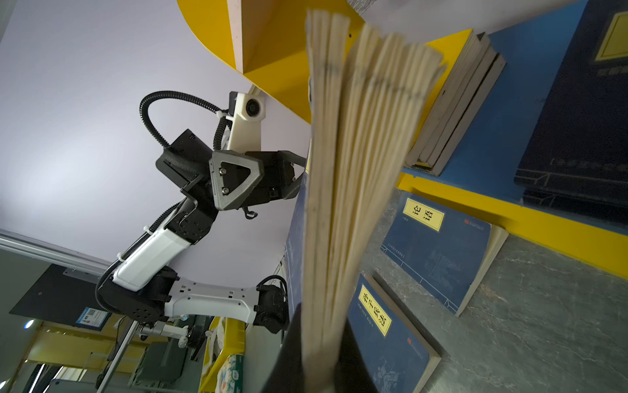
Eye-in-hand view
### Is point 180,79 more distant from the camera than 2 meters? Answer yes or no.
No

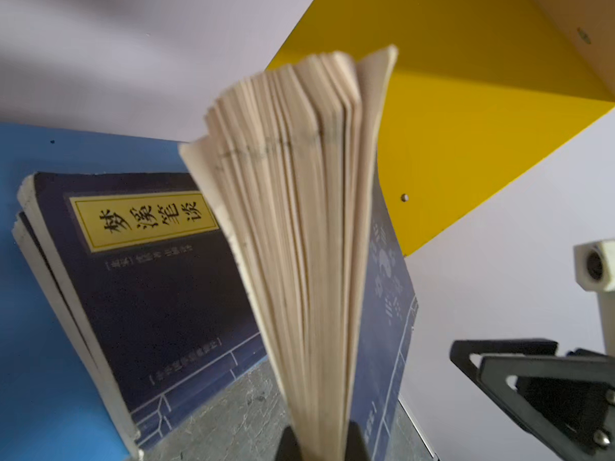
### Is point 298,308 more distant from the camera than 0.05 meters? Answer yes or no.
Yes

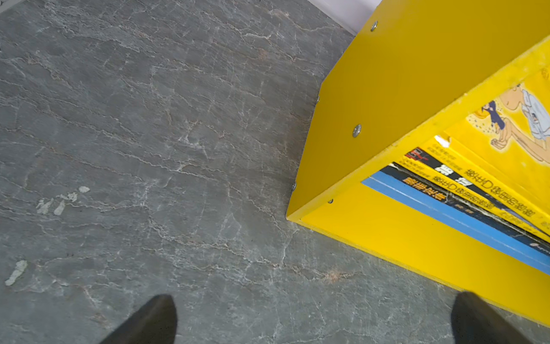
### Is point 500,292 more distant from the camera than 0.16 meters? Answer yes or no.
Yes

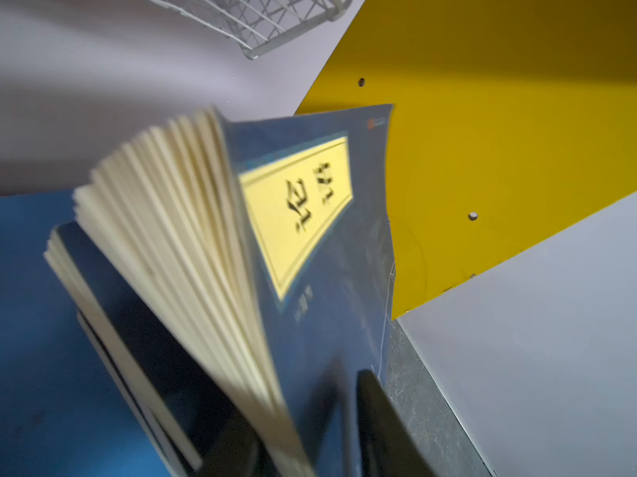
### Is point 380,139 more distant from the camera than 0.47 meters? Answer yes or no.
No

